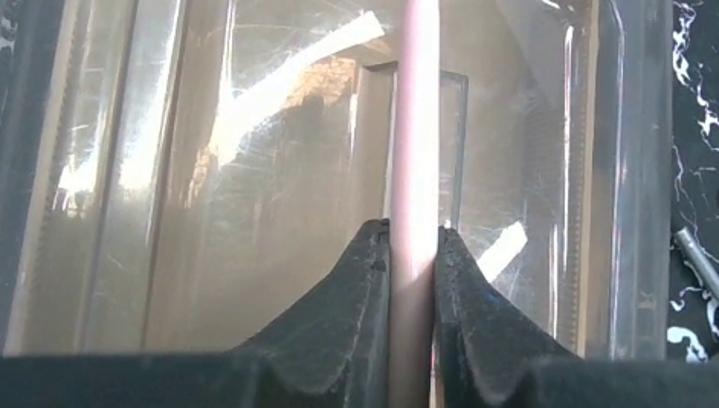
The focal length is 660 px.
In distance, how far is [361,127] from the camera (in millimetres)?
156

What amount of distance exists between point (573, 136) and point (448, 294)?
0.10 m

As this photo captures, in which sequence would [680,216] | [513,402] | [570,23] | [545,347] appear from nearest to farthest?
1. [513,402]
2. [545,347]
3. [570,23]
4. [680,216]

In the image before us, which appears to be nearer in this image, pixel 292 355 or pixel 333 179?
pixel 292 355

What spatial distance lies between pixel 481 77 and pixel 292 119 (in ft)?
0.17

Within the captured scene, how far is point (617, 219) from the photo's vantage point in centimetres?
18.3

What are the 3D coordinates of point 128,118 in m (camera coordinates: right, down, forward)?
(-0.046, -0.017, 0.135)

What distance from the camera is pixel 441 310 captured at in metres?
0.10

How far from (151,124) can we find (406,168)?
0.06 meters

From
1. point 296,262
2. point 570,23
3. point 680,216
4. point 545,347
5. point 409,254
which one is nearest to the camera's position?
point 545,347

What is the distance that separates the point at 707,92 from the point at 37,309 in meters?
0.51

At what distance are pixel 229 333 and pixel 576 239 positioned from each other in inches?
3.87

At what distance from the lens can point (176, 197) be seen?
0.461 ft

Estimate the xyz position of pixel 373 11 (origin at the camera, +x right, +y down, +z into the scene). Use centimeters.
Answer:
(0.4, -4.7, 16.0)

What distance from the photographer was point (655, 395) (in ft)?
0.10

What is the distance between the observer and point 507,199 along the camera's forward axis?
0.17 metres

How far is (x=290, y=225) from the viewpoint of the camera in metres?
0.15

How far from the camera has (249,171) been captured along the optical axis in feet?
0.48

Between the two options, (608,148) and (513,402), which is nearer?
(513,402)

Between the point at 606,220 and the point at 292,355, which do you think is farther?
the point at 606,220

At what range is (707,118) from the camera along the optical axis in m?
0.49

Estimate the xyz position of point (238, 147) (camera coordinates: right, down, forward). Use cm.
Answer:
(-2.6, -1.2, 14.7)

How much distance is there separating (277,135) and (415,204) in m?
0.05
